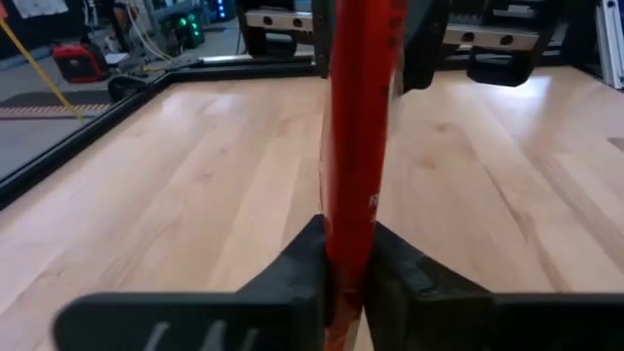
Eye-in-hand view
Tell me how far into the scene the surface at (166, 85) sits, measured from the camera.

60.0 cm

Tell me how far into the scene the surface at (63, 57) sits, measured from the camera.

351.1 cm

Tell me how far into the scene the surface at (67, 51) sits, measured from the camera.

347.8 cm

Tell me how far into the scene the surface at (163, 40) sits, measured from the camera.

425.4 cm

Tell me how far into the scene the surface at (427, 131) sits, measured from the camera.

38.5 cm

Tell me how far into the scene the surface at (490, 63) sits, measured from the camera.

19.5 cm

